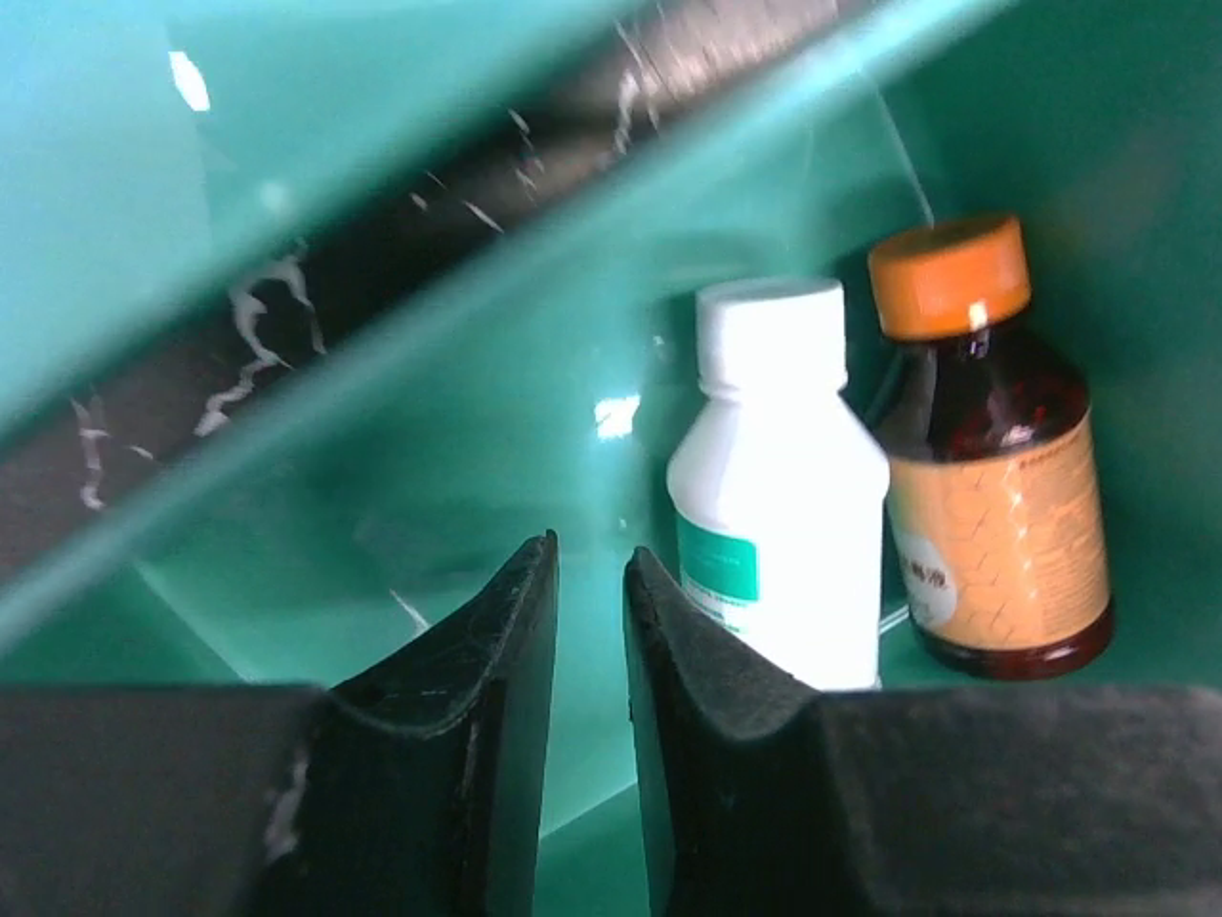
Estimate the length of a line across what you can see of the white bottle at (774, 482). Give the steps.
Physical size ≈ 4.4 cm
Endpoints: (668, 476), (887, 489)
Size in pixels = √((887 − 668)² + (489 − 476)²) = 219 px
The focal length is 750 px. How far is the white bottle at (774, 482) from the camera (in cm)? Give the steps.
Depth = focal length × physical size ÷ size in pixels = 750 × 4.4 ÷ 219 = 15.1 cm
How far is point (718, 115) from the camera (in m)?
0.158
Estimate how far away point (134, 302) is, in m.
0.156
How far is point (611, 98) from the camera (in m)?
0.155
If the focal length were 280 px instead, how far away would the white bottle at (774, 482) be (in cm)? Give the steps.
Depth = focal length × physical size ÷ size in pixels = 280 × 4.4 ÷ 219 = 5.6 cm
